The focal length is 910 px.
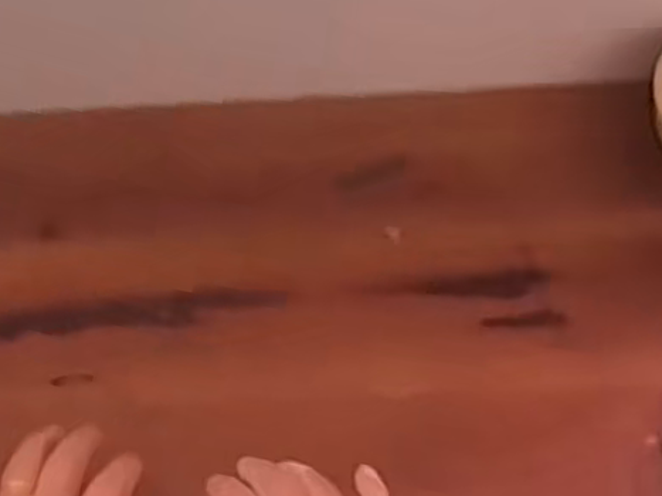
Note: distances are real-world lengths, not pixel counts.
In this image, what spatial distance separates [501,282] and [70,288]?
11.10 inches

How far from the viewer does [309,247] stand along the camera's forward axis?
0.623m

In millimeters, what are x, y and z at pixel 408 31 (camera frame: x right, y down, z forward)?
(62, -190, 819)

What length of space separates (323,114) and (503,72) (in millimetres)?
234

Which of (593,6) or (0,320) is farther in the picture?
(593,6)

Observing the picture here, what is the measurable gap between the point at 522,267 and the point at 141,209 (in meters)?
0.254

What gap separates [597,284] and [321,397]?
0.636ft

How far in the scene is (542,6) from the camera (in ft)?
2.639

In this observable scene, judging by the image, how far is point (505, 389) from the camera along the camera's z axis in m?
0.606

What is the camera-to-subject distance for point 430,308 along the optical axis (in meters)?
0.622

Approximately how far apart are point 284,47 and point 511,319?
334 millimetres

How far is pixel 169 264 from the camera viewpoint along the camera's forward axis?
60.1 cm

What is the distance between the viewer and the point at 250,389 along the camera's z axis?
1.884 feet

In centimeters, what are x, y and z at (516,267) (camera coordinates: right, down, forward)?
(11.4, 1.1, 64.0)

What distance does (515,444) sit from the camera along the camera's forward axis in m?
0.593

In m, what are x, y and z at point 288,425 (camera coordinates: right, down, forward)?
(-0.030, 0.109, 0.570)

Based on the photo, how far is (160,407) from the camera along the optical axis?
554 millimetres

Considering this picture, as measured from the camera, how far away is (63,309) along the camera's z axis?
57.1 cm

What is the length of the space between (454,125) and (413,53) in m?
0.186
